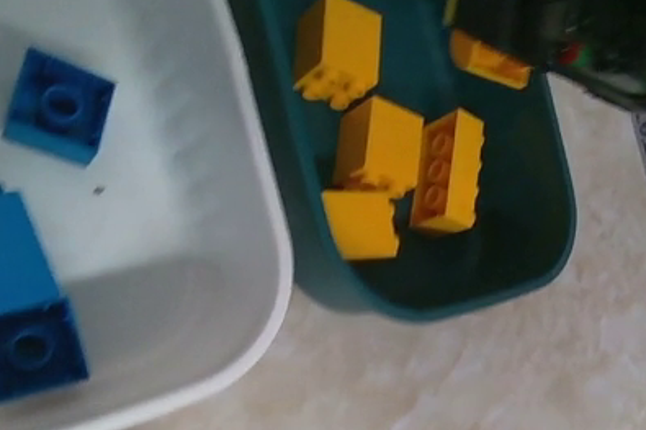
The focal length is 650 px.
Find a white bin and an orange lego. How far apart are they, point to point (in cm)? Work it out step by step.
White bin: at (162, 236), depth ≈ 27.8 cm
Orange lego: at (340, 31), depth ≈ 31.0 cm
Gap in the image plane ≈ 12.7 cm
Depth gap = 31.0 - 27.8 = 3.2 cm
Total distance = √(gap in the image plane² + depth gap²) = √(12.7² + 3.2²) = 13.1 cm
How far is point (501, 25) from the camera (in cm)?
22.8
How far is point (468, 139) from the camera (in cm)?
35.3
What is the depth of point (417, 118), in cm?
33.2
